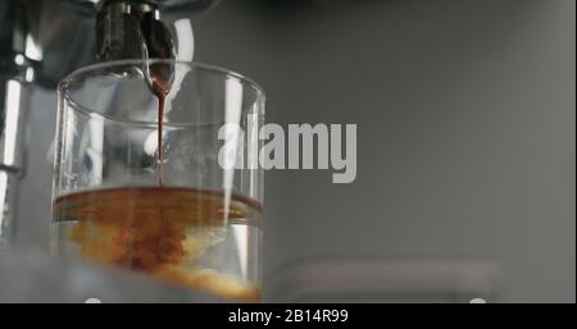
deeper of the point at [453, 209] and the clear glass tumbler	The point at [453, 209].
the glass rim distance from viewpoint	47.1cm.
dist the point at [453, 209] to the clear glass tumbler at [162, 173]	20.9cm.
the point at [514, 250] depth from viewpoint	63.1cm.
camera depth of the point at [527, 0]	64.6cm.
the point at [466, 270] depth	64.4cm.
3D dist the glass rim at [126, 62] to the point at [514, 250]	23.5cm.
